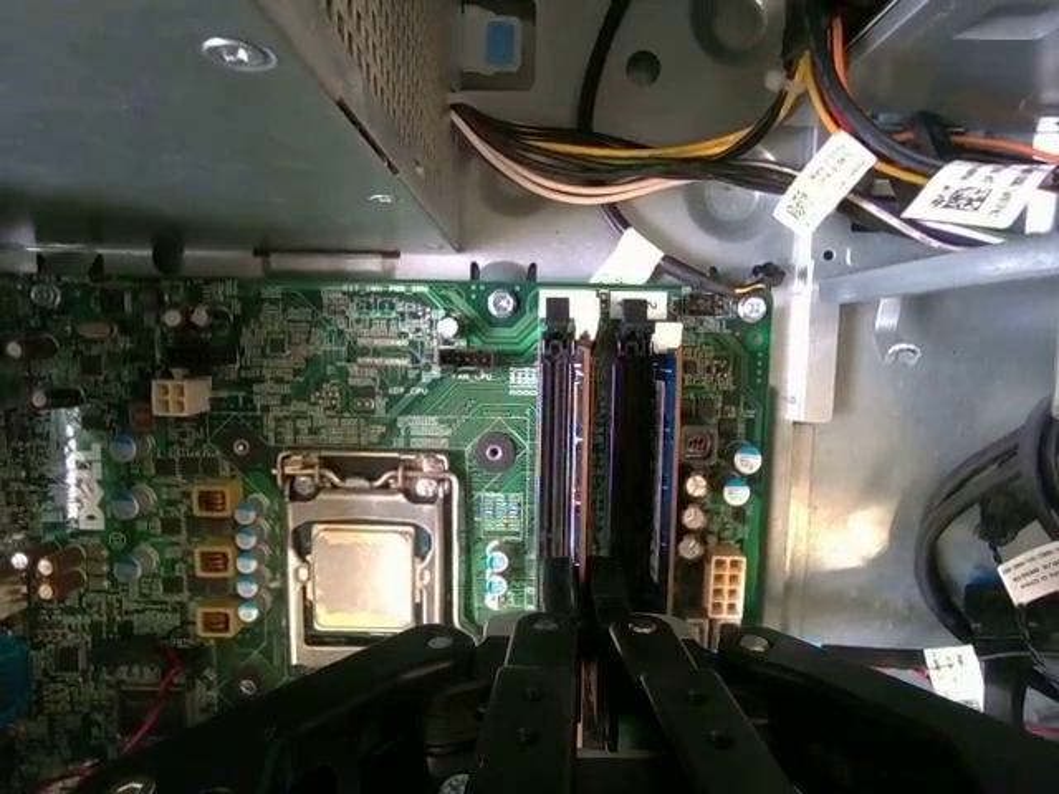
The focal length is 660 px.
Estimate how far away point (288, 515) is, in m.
0.191
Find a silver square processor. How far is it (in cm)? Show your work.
Pixel: (361, 561)
Edges: (364, 525), (364, 632)
Size in the image = 632 - 525 = 107 px
Actual size ~ 3.3 cm
Depth = focal length * actual size / size in the image = 660 * 3.3 / 107 = 20.4 cm
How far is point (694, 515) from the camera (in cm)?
18.3
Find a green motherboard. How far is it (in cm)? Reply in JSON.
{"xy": [270, 475], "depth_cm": 19.4}
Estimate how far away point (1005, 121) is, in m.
0.182
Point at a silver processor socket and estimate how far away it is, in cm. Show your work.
Pixel: (373, 516)
Edges: (288, 561), (448, 550)
Size in the image = sqrt((448 - 288)**2 + (561 - 550)**2) = 160 px
Actual size ~ 4.7 cm
Depth = focal length * actual size / size in the image = 660 * 4.7 / 160 = 19.4 cm
